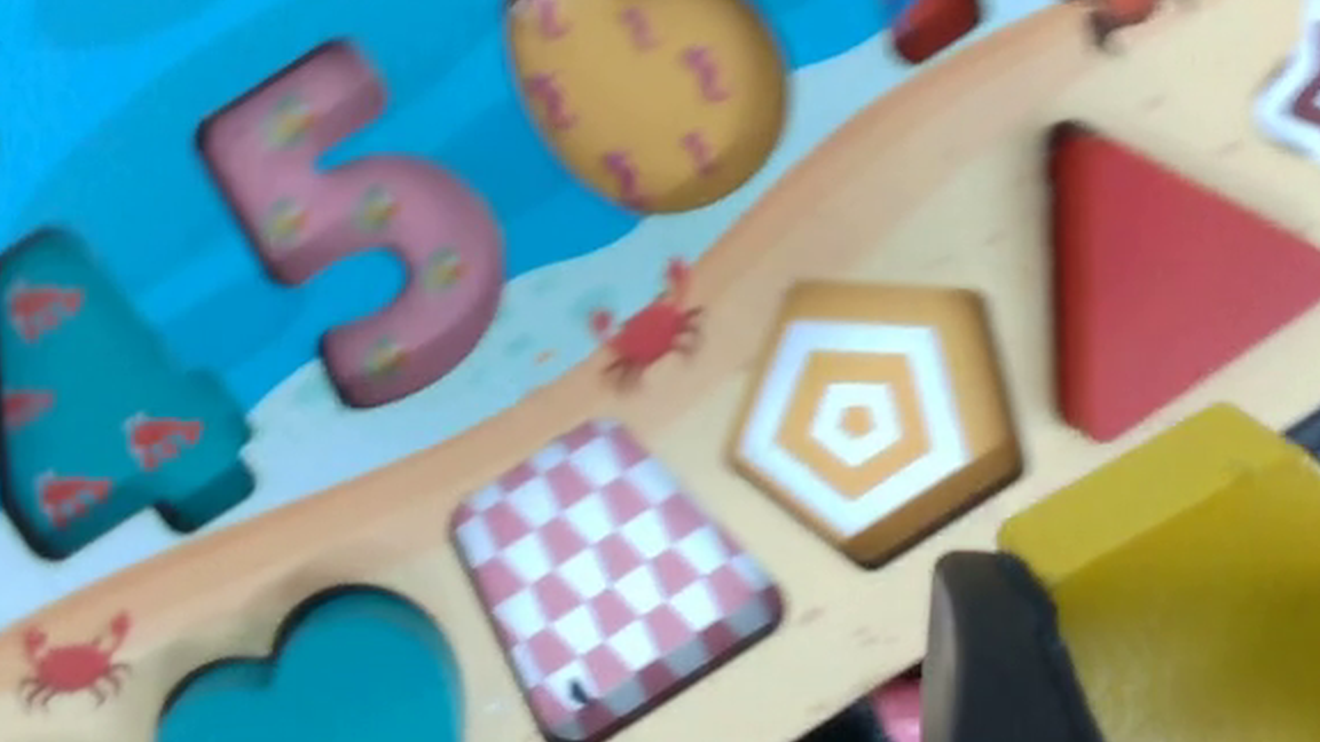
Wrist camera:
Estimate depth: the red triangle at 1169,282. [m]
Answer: 0.176 meters.
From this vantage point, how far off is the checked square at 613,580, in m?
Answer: 0.179 meters.
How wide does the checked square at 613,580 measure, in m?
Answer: 0.030 meters.
